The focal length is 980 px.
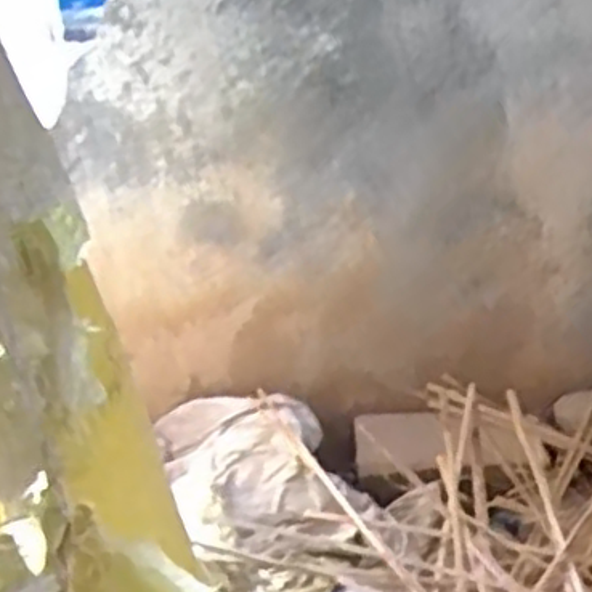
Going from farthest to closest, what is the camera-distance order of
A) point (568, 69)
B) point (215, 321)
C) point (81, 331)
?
point (215, 321) → point (568, 69) → point (81, 331)

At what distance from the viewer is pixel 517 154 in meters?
1.454

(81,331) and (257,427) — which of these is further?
(257,427)

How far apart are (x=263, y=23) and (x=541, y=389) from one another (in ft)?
2.422

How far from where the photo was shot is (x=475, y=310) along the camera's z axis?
154.7 centimetres

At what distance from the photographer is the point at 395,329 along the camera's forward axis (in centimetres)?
156.4

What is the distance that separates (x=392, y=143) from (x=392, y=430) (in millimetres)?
432

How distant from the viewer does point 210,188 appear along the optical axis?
1491 millimetres

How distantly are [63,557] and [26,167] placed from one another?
0.877 ft

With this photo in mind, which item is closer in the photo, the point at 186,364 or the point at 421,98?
the point at 421,98

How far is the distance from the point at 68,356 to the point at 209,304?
87.3 cm

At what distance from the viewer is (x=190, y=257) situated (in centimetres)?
148.8

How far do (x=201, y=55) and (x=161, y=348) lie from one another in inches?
19.00

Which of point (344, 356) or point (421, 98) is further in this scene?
point (344, 356)

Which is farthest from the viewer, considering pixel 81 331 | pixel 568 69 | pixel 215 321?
pixel 215 321

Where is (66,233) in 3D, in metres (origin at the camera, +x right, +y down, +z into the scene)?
(-0.162, -0.044, 0.706)

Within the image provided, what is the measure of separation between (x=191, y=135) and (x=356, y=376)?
46.8cm

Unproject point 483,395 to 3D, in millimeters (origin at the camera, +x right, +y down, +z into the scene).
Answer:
(309, 164, 1604)

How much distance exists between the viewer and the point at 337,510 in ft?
4.379

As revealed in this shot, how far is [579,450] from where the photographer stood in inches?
56.14

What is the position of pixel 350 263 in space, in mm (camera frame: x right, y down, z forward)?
(85, -50, 1529)

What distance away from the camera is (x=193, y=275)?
4.968ft

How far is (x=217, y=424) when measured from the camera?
4.971ft
